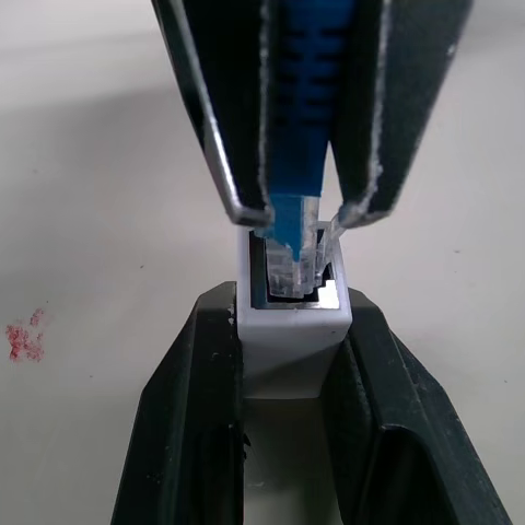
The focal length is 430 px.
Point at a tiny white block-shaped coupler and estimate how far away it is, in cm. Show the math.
Pixel: (291, 339)
Opposite edges: (237, 313), (350, 313)
Span in pixels = 350 - 237 = 113 px
Real span: about 1.8 cm
Distance from the camera = focal length * real span / span in pixels = 430 * 1.8 / 113 = 6.8 cm
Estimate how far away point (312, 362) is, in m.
0.077
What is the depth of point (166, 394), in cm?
6.4
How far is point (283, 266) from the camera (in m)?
0.068
